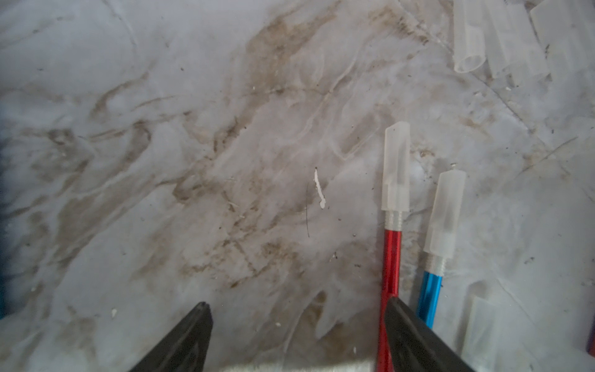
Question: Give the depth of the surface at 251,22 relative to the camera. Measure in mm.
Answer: 107mm, roughly.

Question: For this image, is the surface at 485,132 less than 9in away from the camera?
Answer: Yep

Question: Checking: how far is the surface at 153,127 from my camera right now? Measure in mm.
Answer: I'd estimate 101mm.

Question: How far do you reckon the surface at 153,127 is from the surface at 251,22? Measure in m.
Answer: 0.070m or so.

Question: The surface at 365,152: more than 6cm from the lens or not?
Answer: Yep

